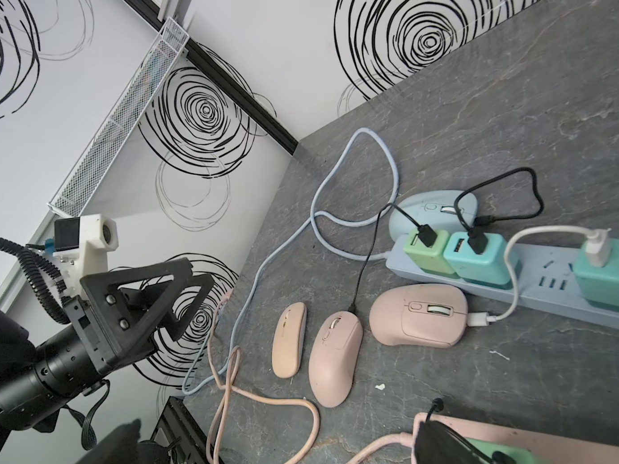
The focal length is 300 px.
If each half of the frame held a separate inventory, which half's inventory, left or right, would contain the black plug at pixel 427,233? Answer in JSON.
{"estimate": "right"}
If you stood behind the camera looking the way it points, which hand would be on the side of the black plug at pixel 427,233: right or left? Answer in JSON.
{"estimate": "right"}
